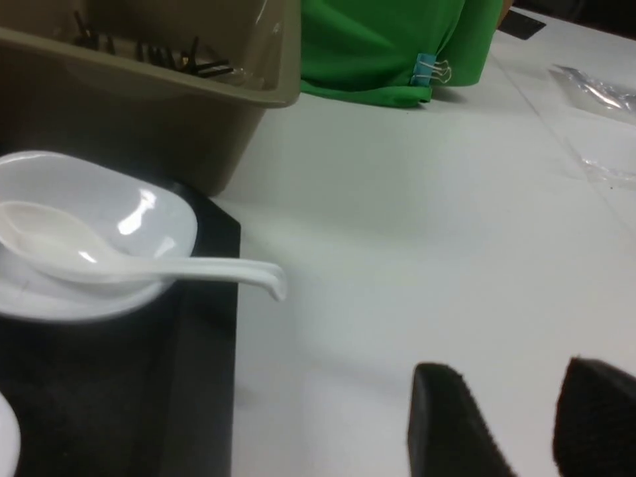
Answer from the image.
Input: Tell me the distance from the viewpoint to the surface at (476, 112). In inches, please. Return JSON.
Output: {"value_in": 27.7}
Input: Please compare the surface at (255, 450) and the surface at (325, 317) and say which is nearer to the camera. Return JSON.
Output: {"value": "surface at (255, 450)"}
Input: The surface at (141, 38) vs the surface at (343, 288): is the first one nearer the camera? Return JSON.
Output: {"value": false}
